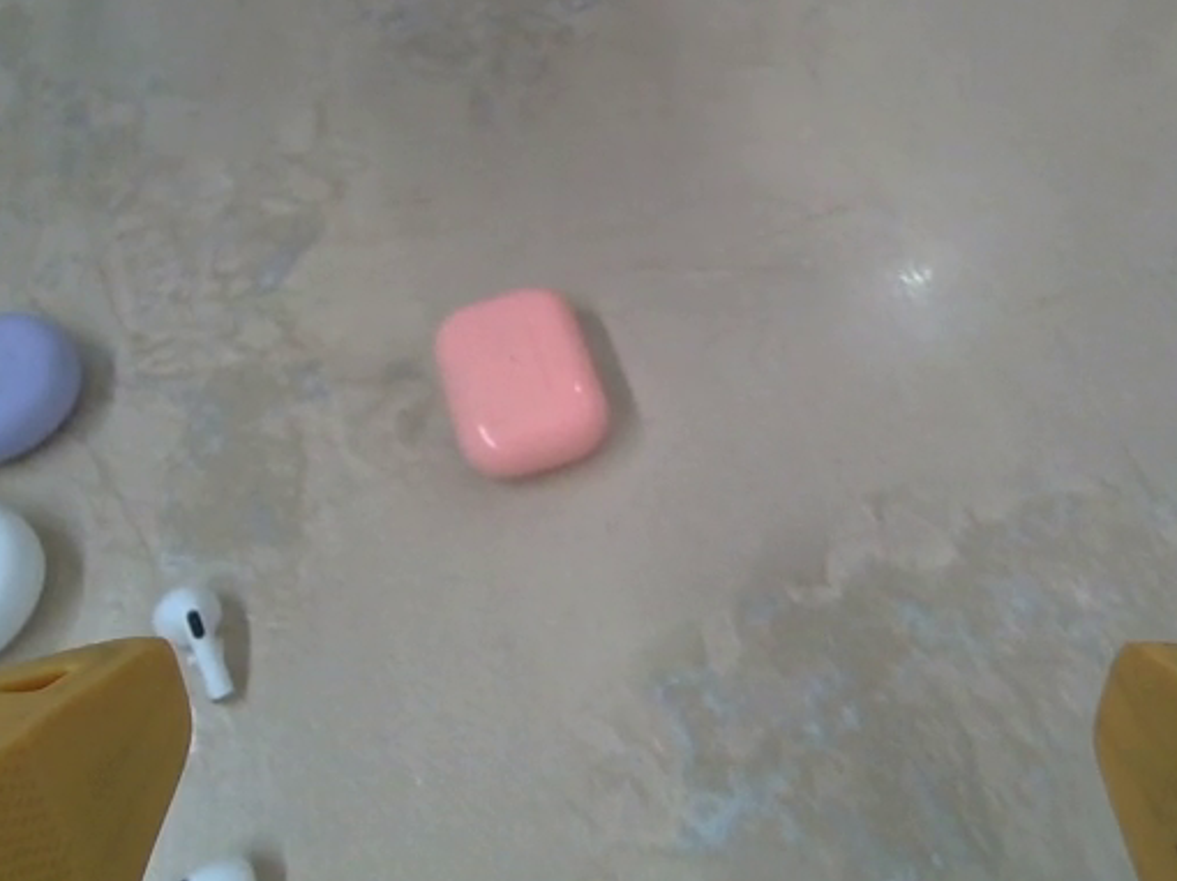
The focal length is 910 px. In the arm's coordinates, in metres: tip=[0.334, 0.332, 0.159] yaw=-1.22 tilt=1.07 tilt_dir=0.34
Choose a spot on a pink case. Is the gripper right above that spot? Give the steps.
Pink case: at (529, 407)
Going straight down, the gripper lands at: (623, 847)
Offset right in the picture ~ -0.029 m
Offset up in the picture ~ 0.110 m
Picture right, in the arm's axes = (cos(yaw), sin(yaw)) = (cos(-1.22), sin(-1.22)) = (0.344, -0.939)
Picture up, in the arm's axes = (-sin(yaw), cos(yaw)) = (0.939, 0.344)
Move = offset right * picture right + offset up * picture up = -0.029 * (0.344, -0.939) + 0.110 * (0.939, 0.344) = (0.093, 0.065) m
Goal = tip + move = (0.334, 0.332) + (0.093, 0.065) = (0.427, 0.397) m
Distance to move = sqrt(0.093**2 + 0.065**2) = 0.113 m
Lined up (within 0.02 m)? 0.113 >= 0.02, so no
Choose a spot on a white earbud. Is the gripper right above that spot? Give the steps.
White earbud: at (190, 614)
Going straight down, the gripper lands at: (623, 847)
Offset right in the picture ~ -0.113 m
Offset up in the picture ~ 0.051 m
Picture right, in the arm's axes = (cos(yaw), sin(yaw)) = (cos(-1.22), sin(-1.22)) = (0.344, -0.939)
Picture up, in the arm's axes = (-sin(yaw), cos(yaw)) = (0.939, 0.344)
Move = offset right * picture right + offset up * picture up = -0.113 * (0.344, -0.939) + 0.051 * (0.939, 0.344) = (0.009, 0.124) m
Goal = tip + move = (0.334, 0.332) + (0.009, 0.124) = (0.343, 0.456) m
Distance to move = sqrt(0.009**2 + 0.124**2) = 0.124 m
Lined up (within 0.02 m)? 0.124 >= 0.02, so no
